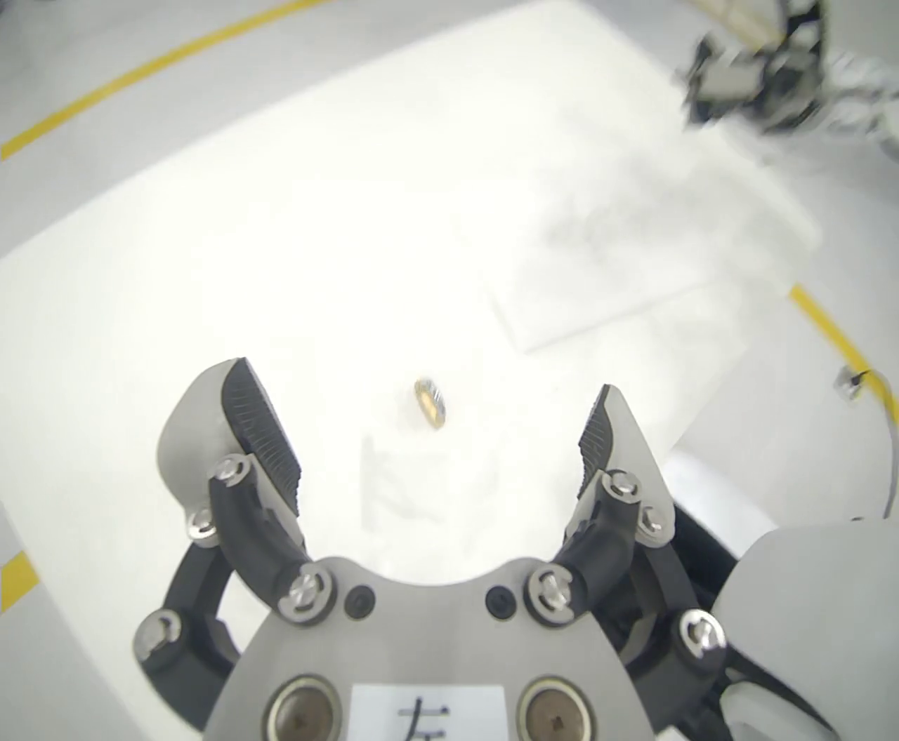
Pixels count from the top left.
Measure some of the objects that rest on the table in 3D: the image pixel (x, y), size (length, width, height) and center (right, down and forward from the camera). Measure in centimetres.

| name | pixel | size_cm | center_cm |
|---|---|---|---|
| small gold metal object | [429, 398] | [4.3, 2.2, 2.8] | [-1.7, 3.1, 30.5] |

